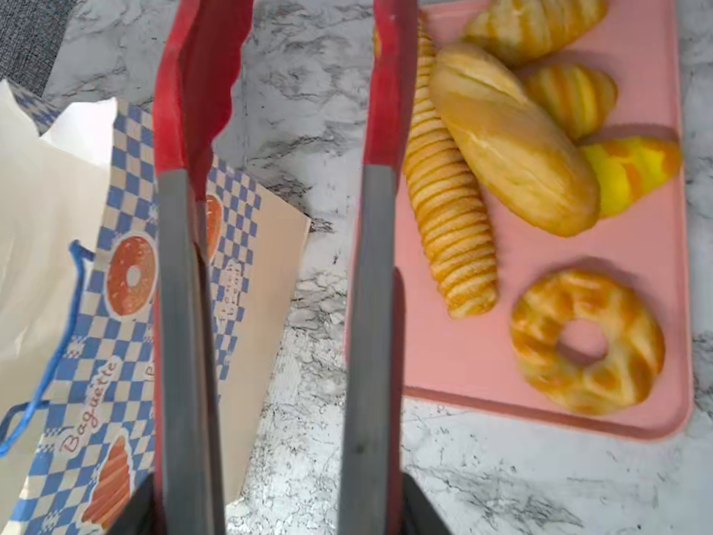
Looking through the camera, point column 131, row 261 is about 28.2 cm away.
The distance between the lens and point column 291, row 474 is 49.1 cm.
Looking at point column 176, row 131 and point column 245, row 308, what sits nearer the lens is point column 176, row 131.
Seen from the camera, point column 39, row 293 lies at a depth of 35.2 cm.
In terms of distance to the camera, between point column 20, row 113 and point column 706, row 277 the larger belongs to point column 706, row 277.
